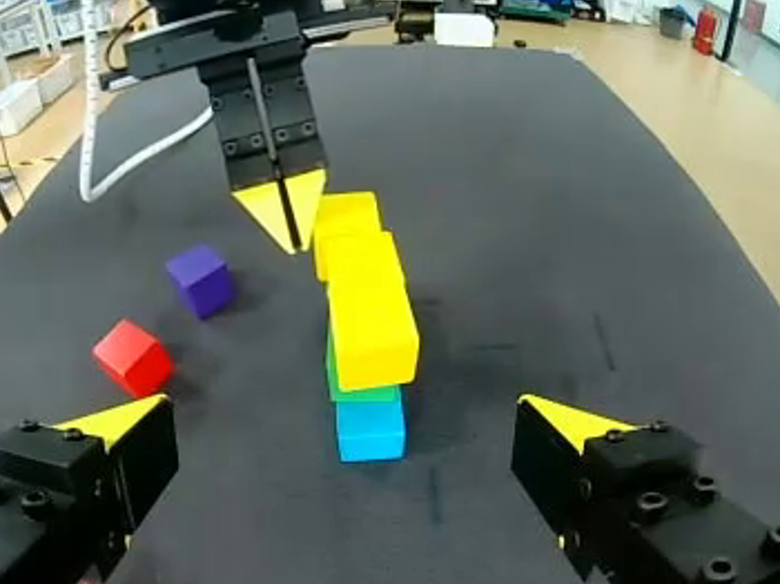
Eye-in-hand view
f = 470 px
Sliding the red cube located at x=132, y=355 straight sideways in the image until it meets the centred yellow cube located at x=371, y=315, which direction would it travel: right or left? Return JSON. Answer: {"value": "right"}
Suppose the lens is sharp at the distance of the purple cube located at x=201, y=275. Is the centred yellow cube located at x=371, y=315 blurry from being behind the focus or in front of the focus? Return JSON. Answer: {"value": "in front of the focus"}
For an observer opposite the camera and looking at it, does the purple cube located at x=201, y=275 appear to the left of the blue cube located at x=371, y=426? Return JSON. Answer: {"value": "no"}
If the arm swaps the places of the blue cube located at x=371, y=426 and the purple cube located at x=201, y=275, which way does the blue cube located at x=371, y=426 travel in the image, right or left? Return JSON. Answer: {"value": "left"}
